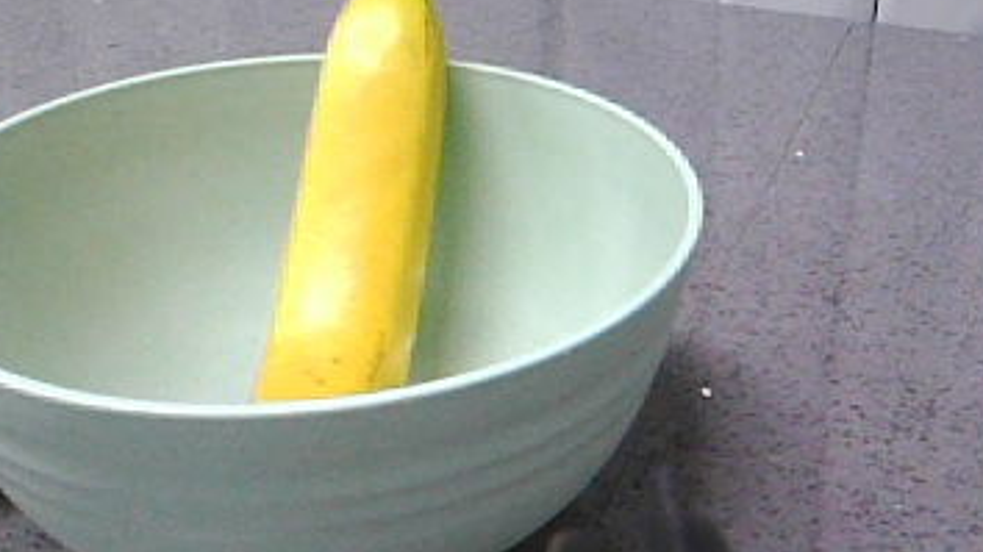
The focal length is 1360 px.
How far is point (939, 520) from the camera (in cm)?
39.1
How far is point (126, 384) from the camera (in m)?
0.39
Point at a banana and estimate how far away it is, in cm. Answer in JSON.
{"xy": [365, 198], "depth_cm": 38.1}
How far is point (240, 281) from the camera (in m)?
0.42
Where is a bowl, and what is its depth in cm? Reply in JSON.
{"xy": [81, 262], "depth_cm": 39.2}
